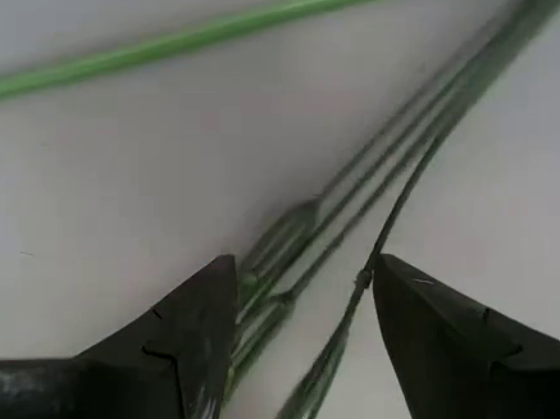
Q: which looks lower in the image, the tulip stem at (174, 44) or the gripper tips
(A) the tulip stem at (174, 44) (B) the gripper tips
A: (B) the gripper tips
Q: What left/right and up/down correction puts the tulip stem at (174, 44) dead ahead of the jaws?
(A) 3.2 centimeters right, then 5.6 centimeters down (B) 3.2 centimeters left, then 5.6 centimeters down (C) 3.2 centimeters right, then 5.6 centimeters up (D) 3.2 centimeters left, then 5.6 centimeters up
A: (D) 3.2 centimeters left, then 5.6 centimeters up
